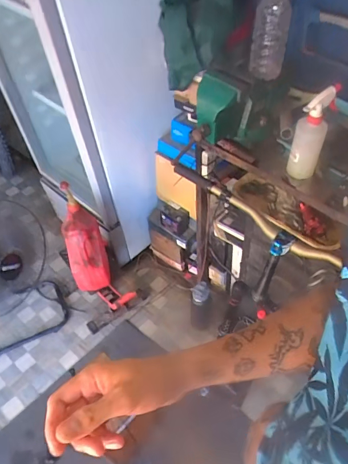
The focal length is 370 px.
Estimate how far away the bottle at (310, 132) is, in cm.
90.6
